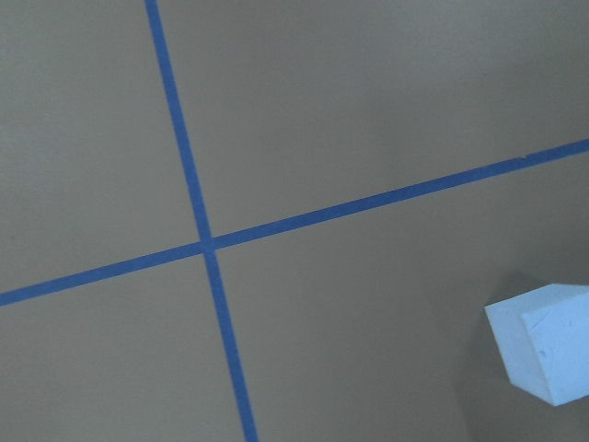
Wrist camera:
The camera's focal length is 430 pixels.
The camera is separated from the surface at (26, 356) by 33.7 cm.
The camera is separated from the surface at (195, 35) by 36.4 cm.
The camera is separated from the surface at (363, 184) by 35.1 cm.
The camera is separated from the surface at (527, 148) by 35.4 cm.
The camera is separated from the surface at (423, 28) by 36.4 cm.
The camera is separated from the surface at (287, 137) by 35.5 cm.
